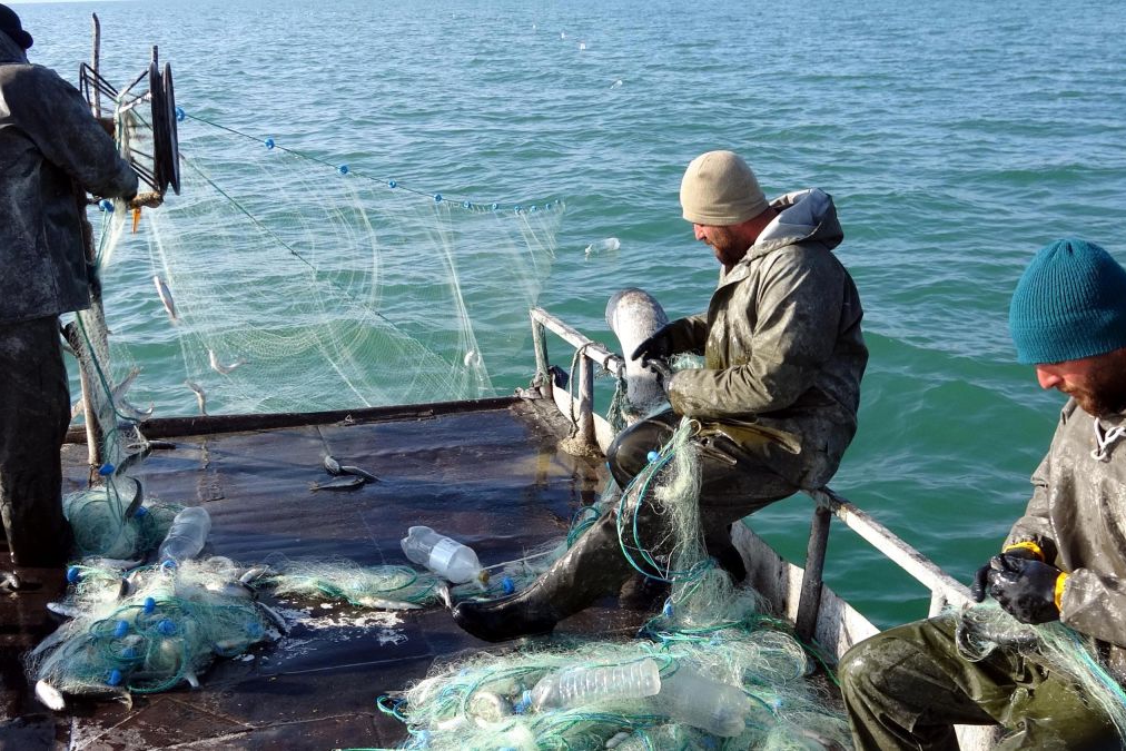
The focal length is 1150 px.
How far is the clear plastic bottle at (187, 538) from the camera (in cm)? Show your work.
Edge pixels: (202, 507), (172, 562)
Physical size ~ 27.6 cm
Size in the image = sqrt((202 - 172)**2 + (562 - 507)**2) = 63 px
Distance from the camera = focal length * physical size / size in the image = 1150 * 27.6 / 63 = 503.8 cm
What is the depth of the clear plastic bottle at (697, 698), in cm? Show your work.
Edge pixels: (660, 686), (746, 718)
Physical size ~ 29.0 cm
Size in the image = sqrt((746 - 660)**2 + (718 - 686)**2) = 92 px
Distance from the camera = focal length * physical size / size in the image = 1150 * 29.0 / 92 = 362.5 cm
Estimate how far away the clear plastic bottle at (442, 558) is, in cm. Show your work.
Edge pixels: (404, 536), (482, 578)
Physical size ~ 37.2 cm
Size in the image = sqrt((482 - 404)**2 + (578 - 536)**2) = 89 px
Distance from the camera = focal length * physical size / size in the image = 1150 * 37.2 / 89 = 480.7 cm
